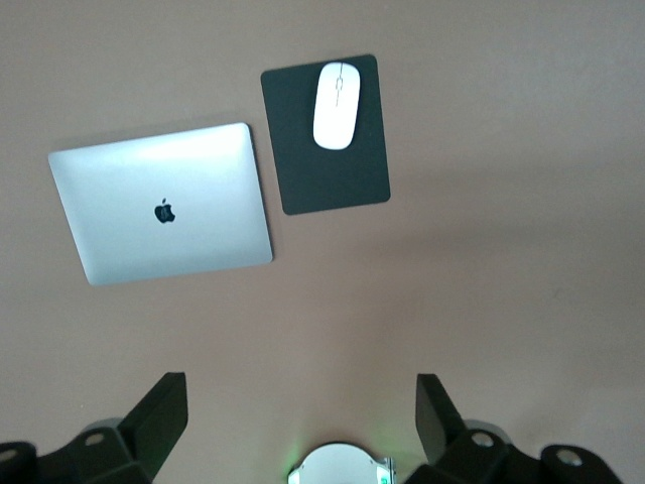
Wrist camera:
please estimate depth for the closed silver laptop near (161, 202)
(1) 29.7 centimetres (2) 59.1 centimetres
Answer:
2
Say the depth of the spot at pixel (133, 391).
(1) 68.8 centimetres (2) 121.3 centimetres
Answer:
1
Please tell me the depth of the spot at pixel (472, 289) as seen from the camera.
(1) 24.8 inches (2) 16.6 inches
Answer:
1
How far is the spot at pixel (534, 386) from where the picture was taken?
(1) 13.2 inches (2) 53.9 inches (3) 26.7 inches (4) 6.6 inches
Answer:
3
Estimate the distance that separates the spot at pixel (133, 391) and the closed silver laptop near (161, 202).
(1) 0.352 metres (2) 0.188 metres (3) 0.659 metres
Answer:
1
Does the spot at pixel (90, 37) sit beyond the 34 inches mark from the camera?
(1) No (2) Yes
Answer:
1
